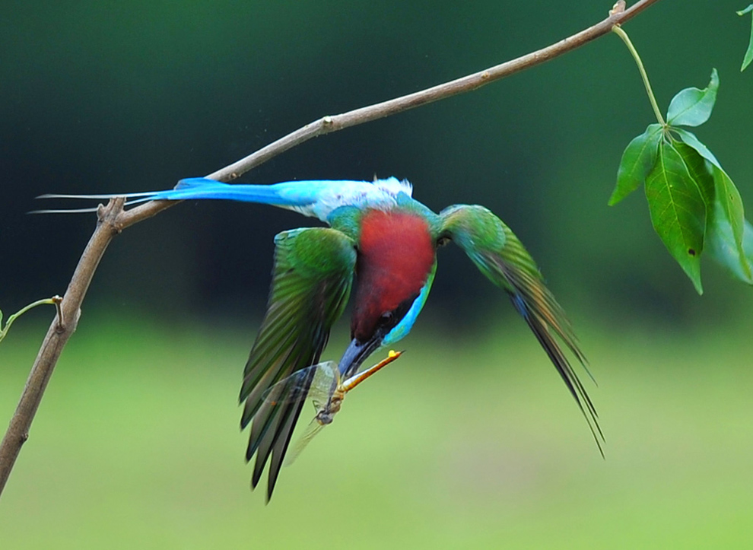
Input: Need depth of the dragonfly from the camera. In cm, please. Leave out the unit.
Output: 50.8
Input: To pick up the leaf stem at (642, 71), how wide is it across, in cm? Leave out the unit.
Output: 0.2
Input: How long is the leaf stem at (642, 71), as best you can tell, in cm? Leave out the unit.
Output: 4.5
